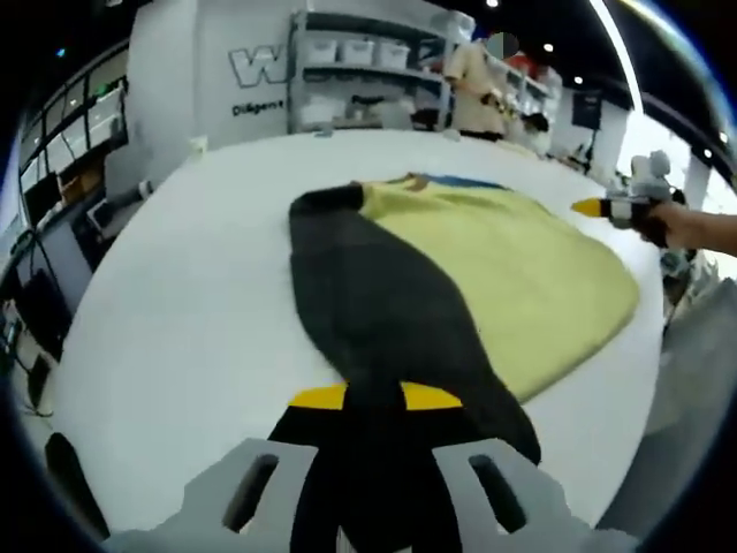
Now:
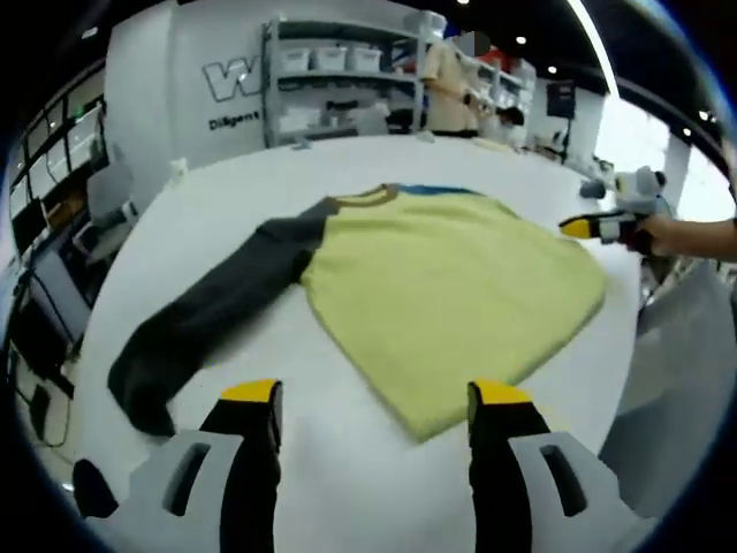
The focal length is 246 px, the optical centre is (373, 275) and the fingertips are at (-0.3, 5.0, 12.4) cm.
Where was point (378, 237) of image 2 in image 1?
[407, 222]
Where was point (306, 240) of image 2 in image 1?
[333, 220]
